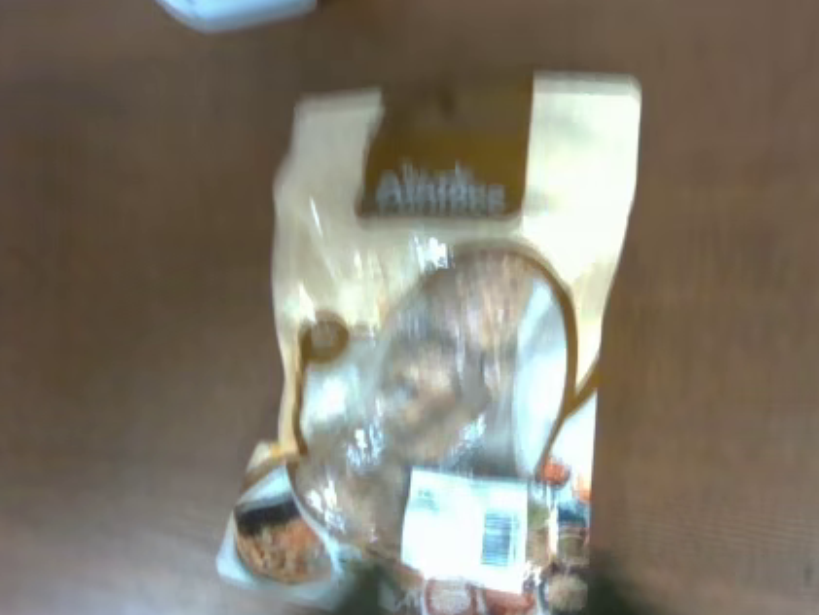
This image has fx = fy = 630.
Give the lateral move that would center the gripper on the packet located at <454, 191>. Measure in millimetres.
Answer:
Left 12 mm.
Along the gripper's forward direction, how far do the fingertips have left to the packet located at <454, 191>? Measure in millimetres.
Answer:
196 mm.
How much do I need to move up or down, in my own frame, to center the gripper on the packet located at <454, 191>? Measure in millimetres.
Answer:
Up 20 mm.
